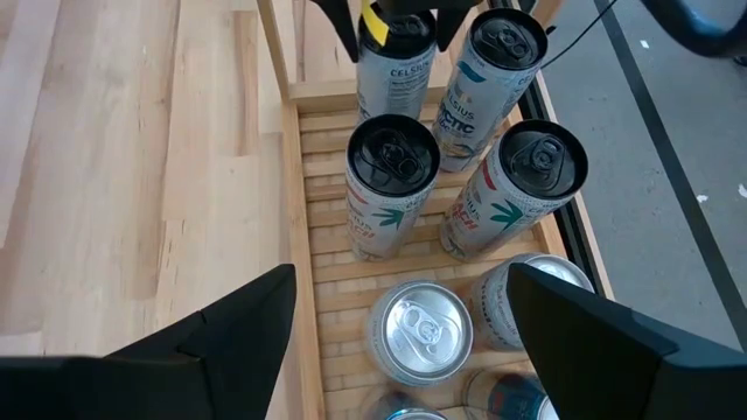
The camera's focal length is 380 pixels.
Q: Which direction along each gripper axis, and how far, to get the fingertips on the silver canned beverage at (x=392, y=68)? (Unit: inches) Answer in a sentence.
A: Move 0.2 inches to the right, 2.2 inches up and 6.8 inches forward.
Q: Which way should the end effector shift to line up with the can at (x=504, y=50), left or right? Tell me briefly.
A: The can at (x=504, y=50)? right.
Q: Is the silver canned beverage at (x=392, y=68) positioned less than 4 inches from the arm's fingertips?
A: no
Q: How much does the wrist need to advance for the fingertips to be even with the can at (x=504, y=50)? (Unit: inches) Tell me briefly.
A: Approximately 7.4 inches.
